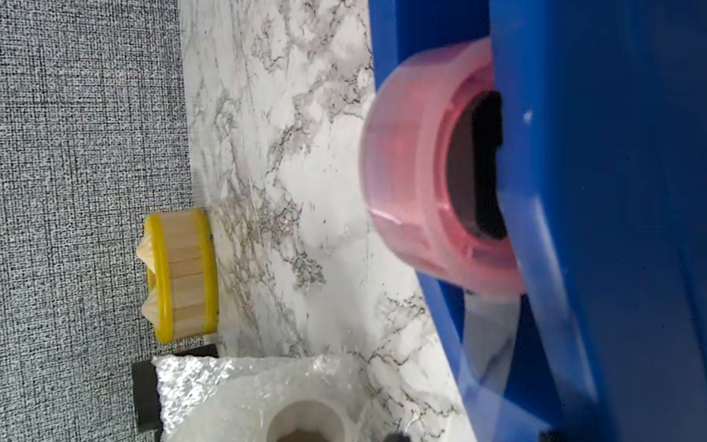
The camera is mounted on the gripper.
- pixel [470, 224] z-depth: 7.9 centimetres
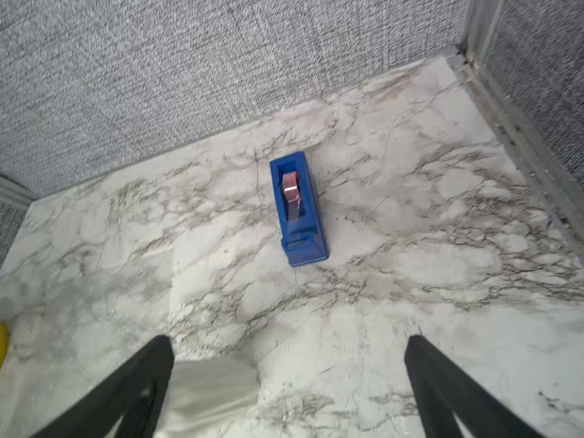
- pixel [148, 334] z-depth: 41.0 centimetres
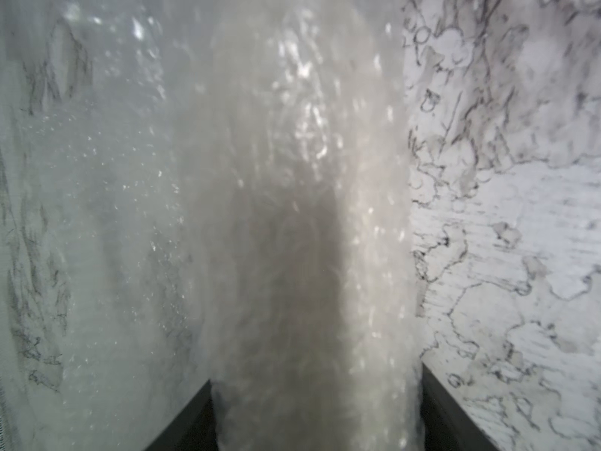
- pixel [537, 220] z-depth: 7.7 centimetres
